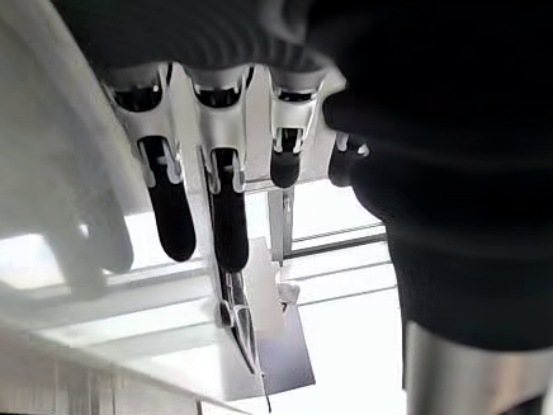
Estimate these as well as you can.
Question: What distance separates the spot at pixel (277, 319) from the camera?
Answer: 42.1 inches

Question: Which one is more distant from the lens: the spot at pixel (128, 301) or the spot at pixel (174, 325)?
Answer: the spot at pixel (174, 325)

Question: Is the spot at pixel (507, 319) less than 1.1 inches from the camera? (Y/N)
Answer: N

Question: What's the range from the camera to the spot at pixel (504, 270)?
Answer: 2.3 inches

Question: What distance separates the spot at pixel (132, 128) from the camera?
Answer: 4.1 inches

Question: I need to know: is the spot at pixel (117, 253) over 2 inches from the camera? (Y/N)
Answer: Y

